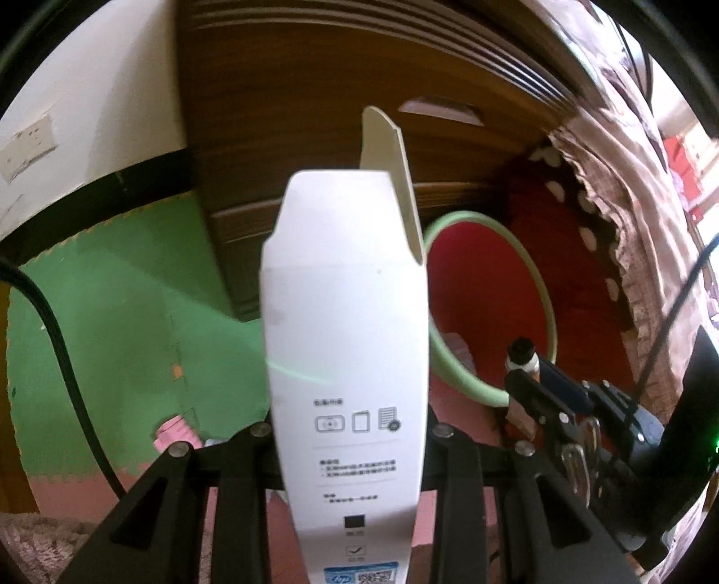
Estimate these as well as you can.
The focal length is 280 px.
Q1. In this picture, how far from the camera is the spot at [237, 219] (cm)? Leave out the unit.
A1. 21.2

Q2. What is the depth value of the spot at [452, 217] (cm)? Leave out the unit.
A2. 31.4

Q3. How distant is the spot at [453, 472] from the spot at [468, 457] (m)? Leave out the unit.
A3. 0.008

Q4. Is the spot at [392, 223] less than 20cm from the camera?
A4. yep

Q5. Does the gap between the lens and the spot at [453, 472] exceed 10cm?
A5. nope

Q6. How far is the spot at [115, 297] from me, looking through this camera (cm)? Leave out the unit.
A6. 38.9

